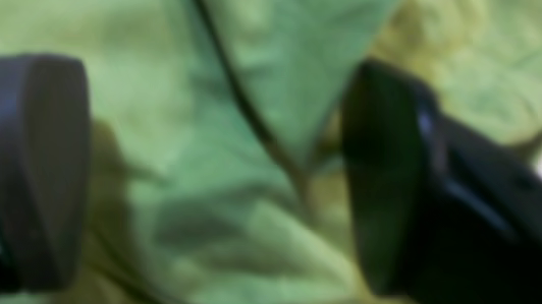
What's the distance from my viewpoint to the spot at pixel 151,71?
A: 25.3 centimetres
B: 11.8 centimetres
B
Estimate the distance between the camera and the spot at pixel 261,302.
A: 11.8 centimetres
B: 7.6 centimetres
A
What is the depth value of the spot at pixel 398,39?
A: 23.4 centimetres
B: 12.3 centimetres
B
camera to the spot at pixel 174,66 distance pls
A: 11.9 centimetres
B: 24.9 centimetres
A
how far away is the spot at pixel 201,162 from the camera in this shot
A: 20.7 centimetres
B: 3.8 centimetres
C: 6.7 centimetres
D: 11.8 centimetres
D
